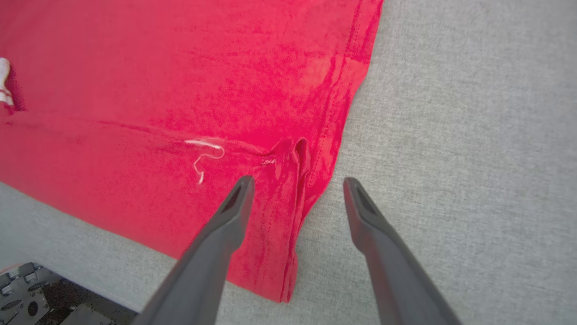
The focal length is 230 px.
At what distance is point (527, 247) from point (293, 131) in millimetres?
157

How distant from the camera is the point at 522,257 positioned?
0.12 metres

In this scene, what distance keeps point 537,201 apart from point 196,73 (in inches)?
9.63

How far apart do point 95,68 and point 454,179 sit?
0.29m

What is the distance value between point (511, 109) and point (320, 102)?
0.12m

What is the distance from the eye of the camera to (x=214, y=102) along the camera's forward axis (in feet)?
0.55

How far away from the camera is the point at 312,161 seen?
14.6 centimetres

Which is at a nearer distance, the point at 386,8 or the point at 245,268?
the point at 245,268

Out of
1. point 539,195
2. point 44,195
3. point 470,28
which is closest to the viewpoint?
point 539,195

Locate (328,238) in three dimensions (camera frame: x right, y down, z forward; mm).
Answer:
(25, 49, 144)

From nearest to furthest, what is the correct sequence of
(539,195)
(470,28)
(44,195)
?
(539,195) < (470,28) < (44,195)

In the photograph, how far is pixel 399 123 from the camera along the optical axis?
0.15 m

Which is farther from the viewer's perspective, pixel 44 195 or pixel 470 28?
pixel 44 195

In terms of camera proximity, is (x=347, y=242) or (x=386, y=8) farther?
(x=386, y=8)

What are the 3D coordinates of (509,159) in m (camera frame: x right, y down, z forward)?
(0.137, -0.002, 0.135)

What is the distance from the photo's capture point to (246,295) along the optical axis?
0.15 m

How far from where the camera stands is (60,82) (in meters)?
0.20

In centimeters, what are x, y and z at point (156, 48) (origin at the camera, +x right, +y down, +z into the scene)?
(-11.0, -9.5, 18.6)

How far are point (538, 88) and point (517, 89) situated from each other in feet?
0.05

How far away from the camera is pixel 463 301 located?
12.7cm

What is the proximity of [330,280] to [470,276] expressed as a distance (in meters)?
0.08

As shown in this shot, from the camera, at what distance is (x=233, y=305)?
151 mm

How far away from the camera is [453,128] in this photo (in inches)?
5.62
